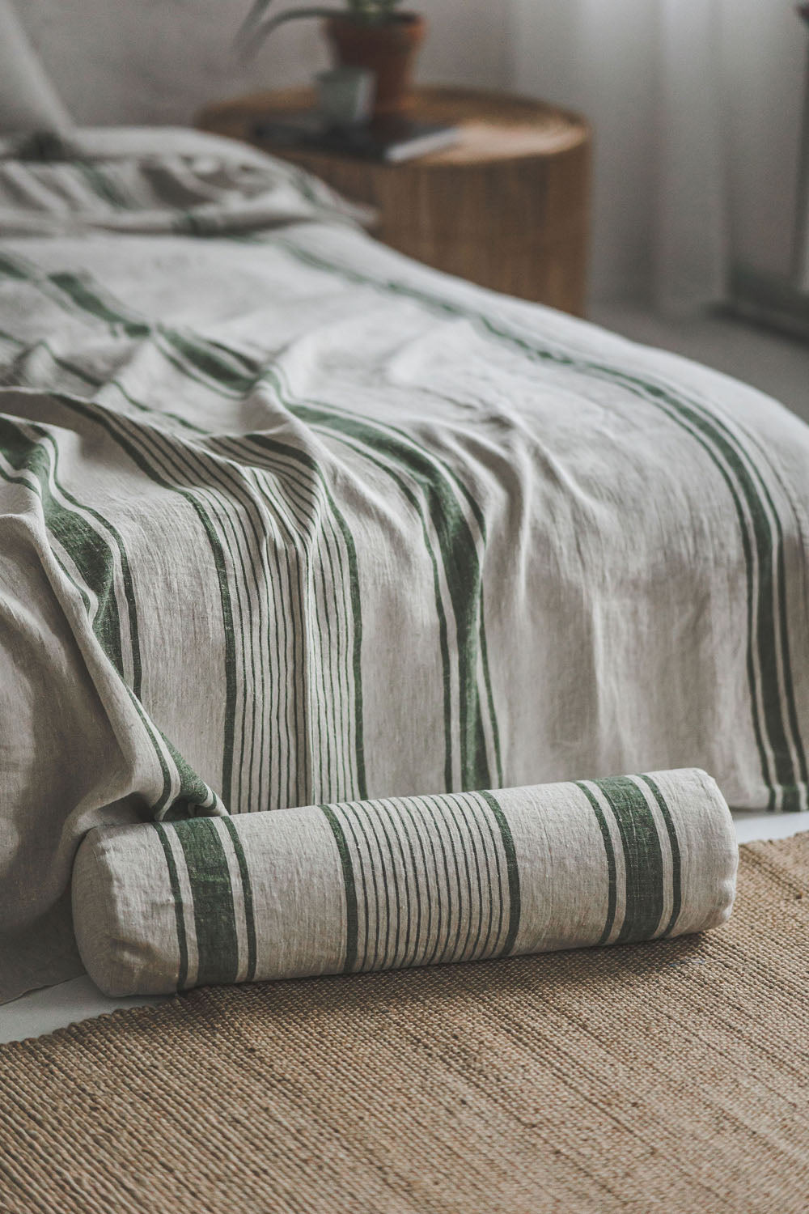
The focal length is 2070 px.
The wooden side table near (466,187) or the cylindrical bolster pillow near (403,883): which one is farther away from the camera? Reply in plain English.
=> For the wooden side table near (466,187) versus the cylindrical bolster pillow near (403,883), the deeper object is the wooden side table.
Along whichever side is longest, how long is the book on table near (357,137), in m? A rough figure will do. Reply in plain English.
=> Lengthwise, the book on table near (357,137) comes in at around 0.3 m.
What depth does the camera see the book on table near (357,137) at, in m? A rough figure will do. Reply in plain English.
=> Measured from the camera, the book on table near (357,137) is 2.7 m away.
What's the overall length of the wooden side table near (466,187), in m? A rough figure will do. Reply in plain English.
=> The estimate for the length of the wooden side table near (466,187) is 0.5 m.
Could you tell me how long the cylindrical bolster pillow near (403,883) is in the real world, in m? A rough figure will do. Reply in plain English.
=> The longest side of the cylindrical bolster pillow near (403,883) is approximately 0.5 m.
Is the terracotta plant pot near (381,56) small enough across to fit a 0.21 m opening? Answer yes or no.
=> Yes.
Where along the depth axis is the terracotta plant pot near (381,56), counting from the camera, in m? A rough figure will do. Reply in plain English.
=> From the lens, the terracotta plant pot near (381,56) is about 2.8 m away.
